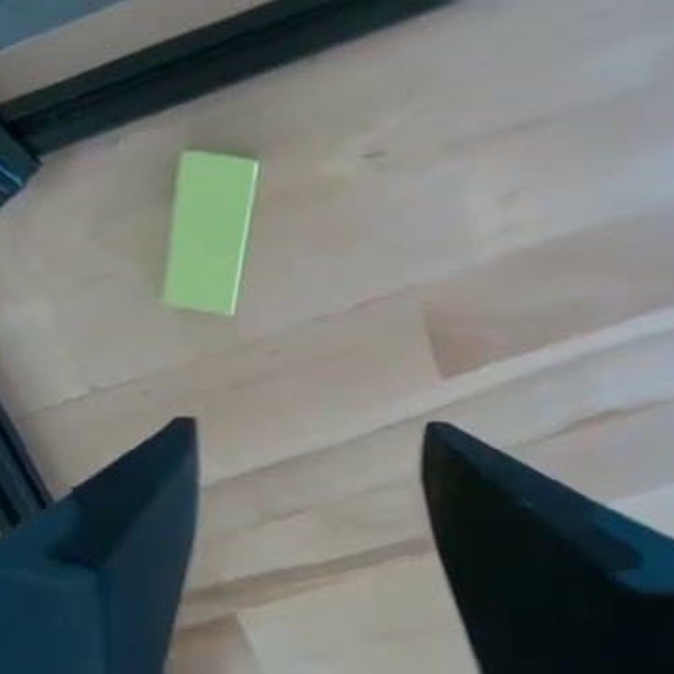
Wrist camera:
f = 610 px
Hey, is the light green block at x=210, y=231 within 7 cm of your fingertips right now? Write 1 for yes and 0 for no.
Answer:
0
